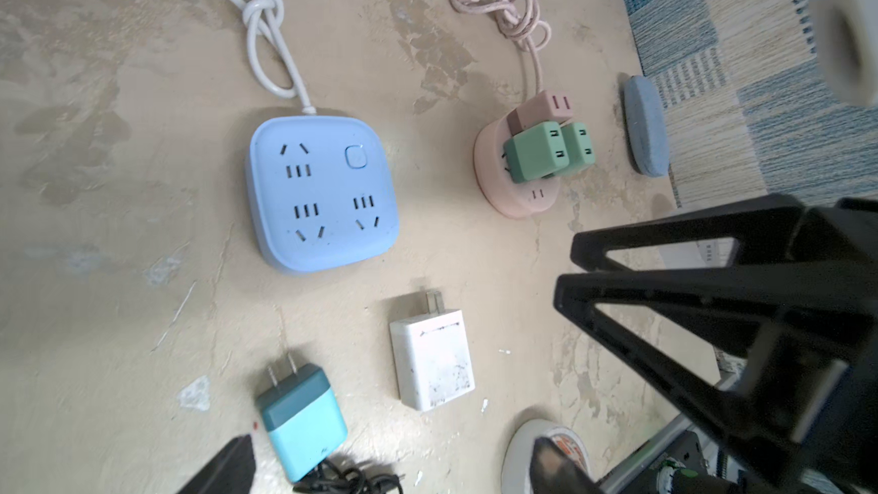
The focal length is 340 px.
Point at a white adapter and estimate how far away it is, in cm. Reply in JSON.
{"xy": [430, 348], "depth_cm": 24.3}
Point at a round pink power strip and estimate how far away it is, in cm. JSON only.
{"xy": [518, 201], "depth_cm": 32.8}
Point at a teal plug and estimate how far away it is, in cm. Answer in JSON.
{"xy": [306, 426], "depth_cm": 19.7}
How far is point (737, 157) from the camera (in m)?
0.561
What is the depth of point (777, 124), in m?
0.521
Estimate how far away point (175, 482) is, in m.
0.184
